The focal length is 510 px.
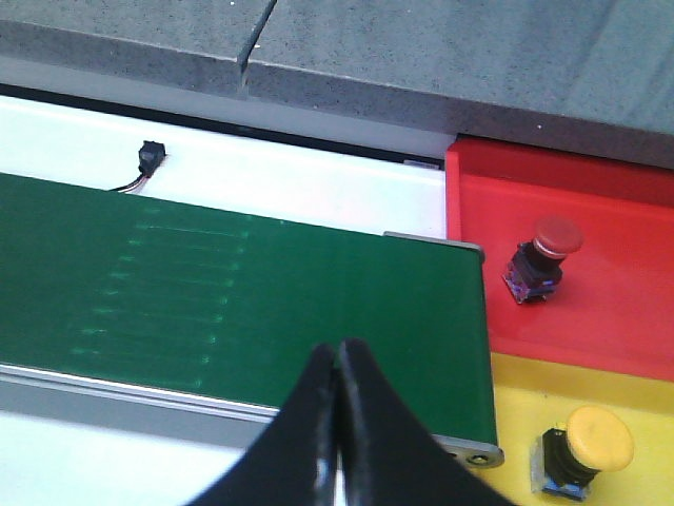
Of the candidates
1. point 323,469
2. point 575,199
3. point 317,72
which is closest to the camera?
point 323,469

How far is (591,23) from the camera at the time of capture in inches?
23.92

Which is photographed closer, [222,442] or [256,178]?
[222,442]

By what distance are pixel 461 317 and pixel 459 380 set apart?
0.04 meters

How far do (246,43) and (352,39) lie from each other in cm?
10.6

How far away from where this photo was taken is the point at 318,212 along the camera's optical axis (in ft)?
1.61

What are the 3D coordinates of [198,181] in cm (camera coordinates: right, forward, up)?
(-13.7, 50.0, 5.8)

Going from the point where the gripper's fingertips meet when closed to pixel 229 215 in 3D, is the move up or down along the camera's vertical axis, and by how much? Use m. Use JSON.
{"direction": "up", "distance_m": 0.051}

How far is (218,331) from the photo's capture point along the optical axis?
321 millimetres

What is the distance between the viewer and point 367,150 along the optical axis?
554 mm

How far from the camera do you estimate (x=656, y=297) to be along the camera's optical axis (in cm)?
45.6

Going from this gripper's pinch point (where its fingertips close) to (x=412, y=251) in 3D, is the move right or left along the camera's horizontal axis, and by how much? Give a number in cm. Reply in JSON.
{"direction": "right", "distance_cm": 5.2}

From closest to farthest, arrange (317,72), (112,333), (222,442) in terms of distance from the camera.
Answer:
1. (112,333)
2. (222,442)
3. (317,72)

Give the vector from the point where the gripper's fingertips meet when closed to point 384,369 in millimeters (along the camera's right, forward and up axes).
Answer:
(27, 197, -46)

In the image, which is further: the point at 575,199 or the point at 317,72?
the point at 575,199

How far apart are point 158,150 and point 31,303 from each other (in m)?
0.23

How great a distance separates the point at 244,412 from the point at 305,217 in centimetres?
22.6

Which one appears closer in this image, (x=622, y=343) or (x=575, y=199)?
(x=622, y=343)

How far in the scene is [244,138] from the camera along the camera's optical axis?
550mm

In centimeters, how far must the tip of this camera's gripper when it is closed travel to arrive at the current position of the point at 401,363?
20.8

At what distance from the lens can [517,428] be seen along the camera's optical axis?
0.37 metres

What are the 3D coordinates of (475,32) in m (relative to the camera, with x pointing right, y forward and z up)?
(0.147, 0.565, 0.228)

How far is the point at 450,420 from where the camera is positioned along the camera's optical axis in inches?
11.68

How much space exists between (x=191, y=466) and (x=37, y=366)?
112 mm

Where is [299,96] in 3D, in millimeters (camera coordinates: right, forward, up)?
(-39, 502, 141)

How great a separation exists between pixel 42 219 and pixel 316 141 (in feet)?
0.92

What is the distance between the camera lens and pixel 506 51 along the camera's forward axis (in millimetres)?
542
